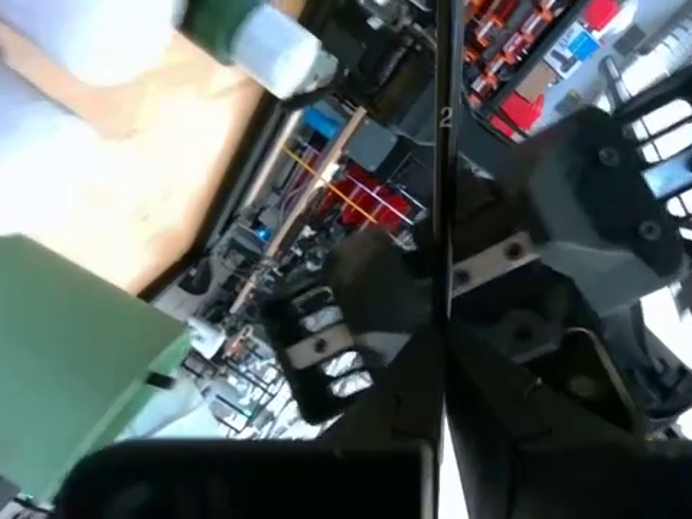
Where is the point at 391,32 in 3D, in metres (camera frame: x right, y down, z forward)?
(0.043, -0.211, 0.431)

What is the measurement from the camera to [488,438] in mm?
67

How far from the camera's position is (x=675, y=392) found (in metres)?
0.201

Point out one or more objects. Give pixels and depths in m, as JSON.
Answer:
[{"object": "thin dark brush", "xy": [441, 216], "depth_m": 0.106}]

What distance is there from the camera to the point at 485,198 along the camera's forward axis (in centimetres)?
16.8

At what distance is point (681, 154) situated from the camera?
139 mm

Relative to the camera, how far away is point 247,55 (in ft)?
0.566

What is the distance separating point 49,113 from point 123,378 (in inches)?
4.75

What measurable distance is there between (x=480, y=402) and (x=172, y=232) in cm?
52.8

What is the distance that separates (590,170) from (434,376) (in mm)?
93

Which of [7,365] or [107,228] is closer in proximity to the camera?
[7,365]

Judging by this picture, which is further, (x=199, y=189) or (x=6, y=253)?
(x=199, y=189)

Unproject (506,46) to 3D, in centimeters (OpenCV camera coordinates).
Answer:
(62.6, -82.7, 175.2)

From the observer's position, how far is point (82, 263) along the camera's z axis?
39.5 centimetres

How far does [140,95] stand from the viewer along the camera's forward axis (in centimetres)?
29.9

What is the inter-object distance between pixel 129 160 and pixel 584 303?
313 millimetres

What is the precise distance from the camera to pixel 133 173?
1.198 feet

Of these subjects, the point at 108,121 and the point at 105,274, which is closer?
the point at 108,121
